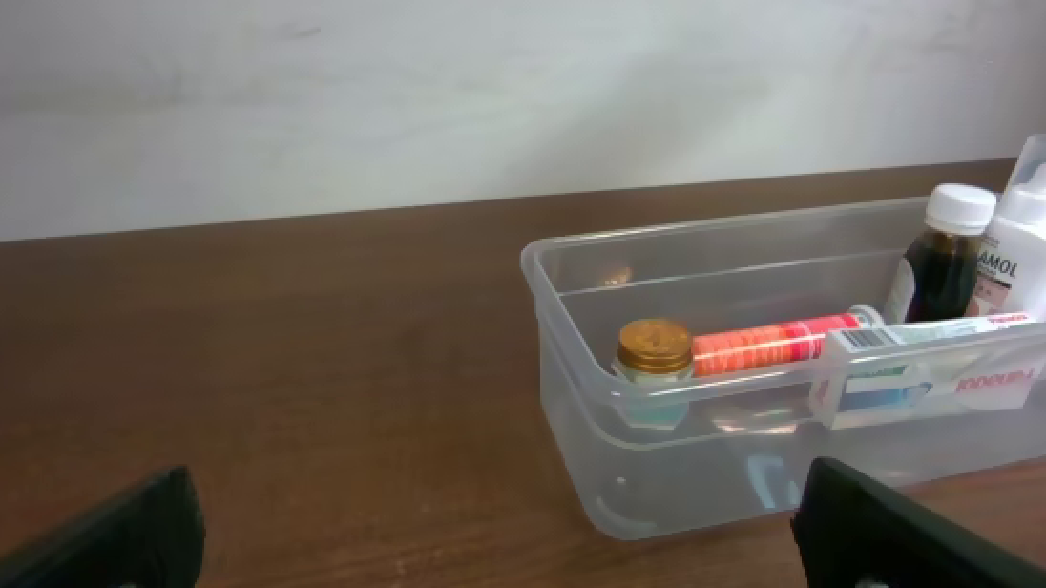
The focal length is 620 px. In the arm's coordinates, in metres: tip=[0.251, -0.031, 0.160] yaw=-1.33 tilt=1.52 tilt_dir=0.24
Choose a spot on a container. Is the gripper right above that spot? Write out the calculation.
Container: at (730, 273)
Where the gripper would land: below the image
Offset right in the image ~ 0.131 m
Offset up in the image ~ 0.252 m
Image right, in the arm's axes = (cos(yaw), sin(yaw)) = (cos(-1.33), sin(-1.33)) = (0.238, -0.971)
Image up, in the arm's axes = (-sin(yaw), cos(yaw)) = (0.971, 0.238)
Move = offset right * image right + offset up * image up = 0.131 * (0.238, -0.971) + 0.252 * (0.971, 0.238) = (0.276, -0.067) m
Target = tip + move = (0.251, -0.031) + (0.276, -0.067) = (0.527, -0.098) m
Distance to move = sqrt(0.276**2 + (-0.067)**2) = 0.284 m
Lined up (within 0.02 m)? 0.284 >= 0.02, so no
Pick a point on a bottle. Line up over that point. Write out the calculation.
Bottle: at (934, 275)
Where the gripper would land: below the image
Offset right in the image ~ 0.249 m
Offset up in the image ~ 0.246 m
Image right, in the arm's axes = (cos(yaw), sin(yaw)) = (cos(-1.33), sin(-1.33)) = (0.238, -0.971)
Image up, in the arm's axes = (-sin(yaw), cos(yaw)) = (0.971, 0.238)
Move = offset right * image right + offset up * image up = 0.249 * (0.238, -0.971) + 0.246 * (0.971, 0.238) = (0.298, -0.183) m
Target = tip + move = (0.251, -0.031) + (0.298, -0.183) = (0.549, -0.214) m
Distance to move = sqrt(0.298**2 + (-0.183)**2) = 0.350 m
Lined up to begin with (within 0.02 m)? 0.350 >= 0.02, so no
